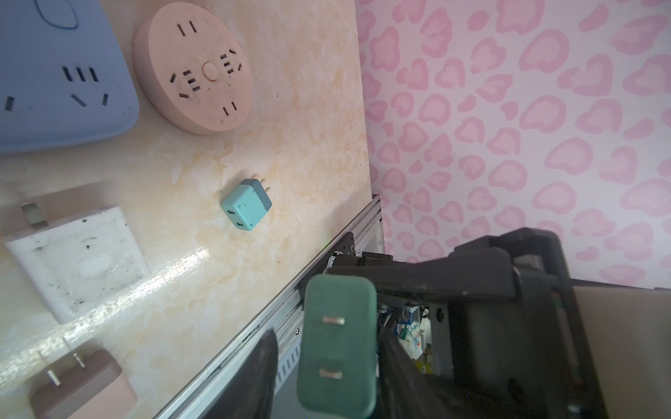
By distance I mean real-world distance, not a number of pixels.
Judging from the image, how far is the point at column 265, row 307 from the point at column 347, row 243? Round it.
About 23 centimeters.
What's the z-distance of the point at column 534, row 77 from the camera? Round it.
47 centimeters from the camera.
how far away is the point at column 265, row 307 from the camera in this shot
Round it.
34 centimeters.
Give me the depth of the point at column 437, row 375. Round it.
It's 13 centimeters away.
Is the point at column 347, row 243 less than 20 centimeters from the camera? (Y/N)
N
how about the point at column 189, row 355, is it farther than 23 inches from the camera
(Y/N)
N
